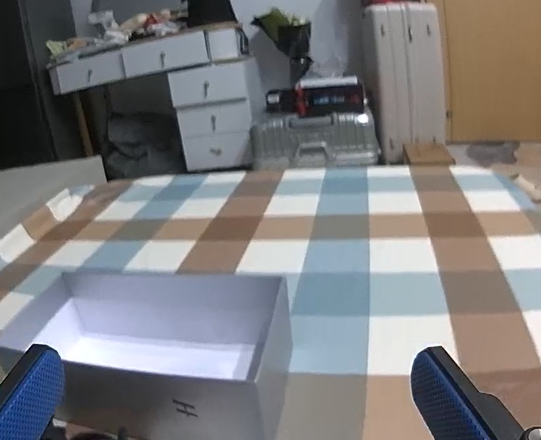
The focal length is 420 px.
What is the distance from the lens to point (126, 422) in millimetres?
220

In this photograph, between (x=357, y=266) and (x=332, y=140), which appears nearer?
(x=357, y=266)

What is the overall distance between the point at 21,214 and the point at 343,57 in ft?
4.970

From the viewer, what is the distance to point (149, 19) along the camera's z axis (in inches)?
67.99

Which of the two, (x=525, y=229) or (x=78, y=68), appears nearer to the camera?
(x=525, y=229)

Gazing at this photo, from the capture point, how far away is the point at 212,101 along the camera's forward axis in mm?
1726

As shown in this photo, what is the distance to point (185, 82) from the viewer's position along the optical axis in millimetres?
1697

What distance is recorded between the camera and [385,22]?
4.765 feet

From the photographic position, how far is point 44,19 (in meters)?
1.746

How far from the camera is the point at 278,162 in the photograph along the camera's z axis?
1.550m

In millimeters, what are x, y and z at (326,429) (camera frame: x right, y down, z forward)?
(35, 122, 221)

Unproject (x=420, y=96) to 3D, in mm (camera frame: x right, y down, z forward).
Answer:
(611, -497, 1564)

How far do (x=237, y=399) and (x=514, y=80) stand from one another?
2361 millimetres

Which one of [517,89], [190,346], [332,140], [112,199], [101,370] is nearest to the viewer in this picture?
[101,370]

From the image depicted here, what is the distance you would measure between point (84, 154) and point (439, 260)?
6.946 feet

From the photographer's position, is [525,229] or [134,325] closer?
[134,325]

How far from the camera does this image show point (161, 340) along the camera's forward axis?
0.308 metres

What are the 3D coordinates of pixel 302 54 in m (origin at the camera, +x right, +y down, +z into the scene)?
(0.160, -0.779, 1.860)

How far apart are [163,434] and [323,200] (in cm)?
37.1

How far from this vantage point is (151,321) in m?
0.305

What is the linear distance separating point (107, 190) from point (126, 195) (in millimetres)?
54

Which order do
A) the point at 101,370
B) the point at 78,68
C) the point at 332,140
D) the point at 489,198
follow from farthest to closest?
the point at 78,68 > the point at 332,140 > the point at 489,198 > the point at 101,370

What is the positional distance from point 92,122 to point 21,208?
5.612ft
